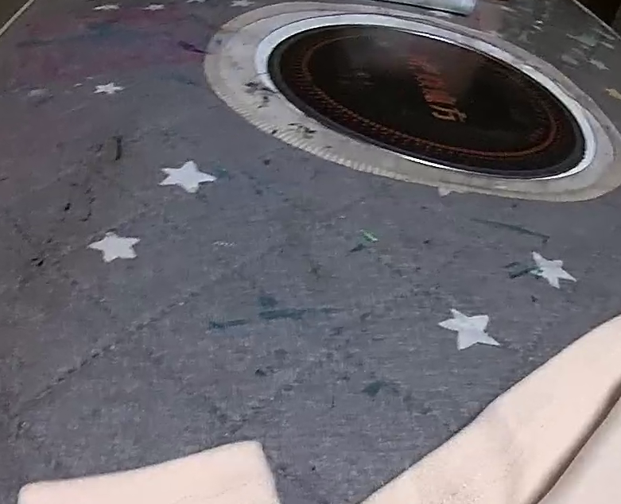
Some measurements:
depth excess of the point at (414,26) over the point at (291,53) - 96 mm
depth difference (the point at (5,87) farther than the point at (221,195)) - 72 mm
Euclidean the point at (414,26)–the point at (291,53) - 158 mm
range offset the point at (594,217) behind the point at (349,364) - 109 mm
the point at (405,102) camera range - 394 mm
